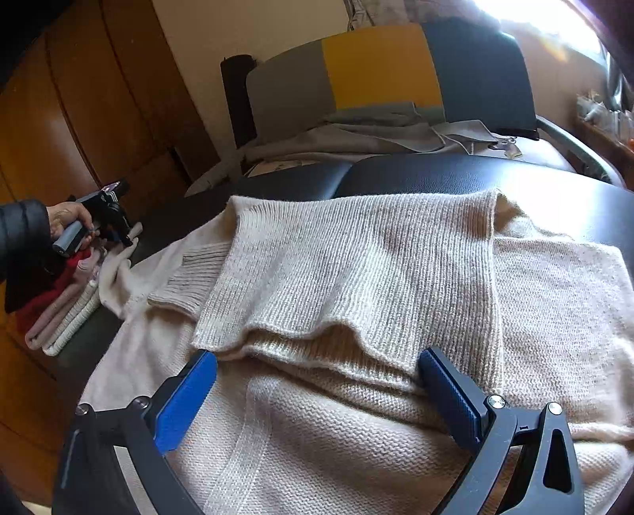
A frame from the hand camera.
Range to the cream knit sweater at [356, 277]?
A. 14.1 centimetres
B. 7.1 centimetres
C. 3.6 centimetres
A. 14.1 centimetres
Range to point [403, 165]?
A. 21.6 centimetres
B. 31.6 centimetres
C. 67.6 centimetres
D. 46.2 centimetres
B. 31.6 centimetres
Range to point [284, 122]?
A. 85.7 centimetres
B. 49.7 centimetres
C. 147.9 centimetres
A. 85.7 centimetres
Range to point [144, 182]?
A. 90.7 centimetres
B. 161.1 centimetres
A. 90.7 centimetres
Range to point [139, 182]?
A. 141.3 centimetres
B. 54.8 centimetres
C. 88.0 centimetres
C. 88.0 centimetres
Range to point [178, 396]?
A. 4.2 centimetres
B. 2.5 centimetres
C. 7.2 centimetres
C. 7.2 centimetres
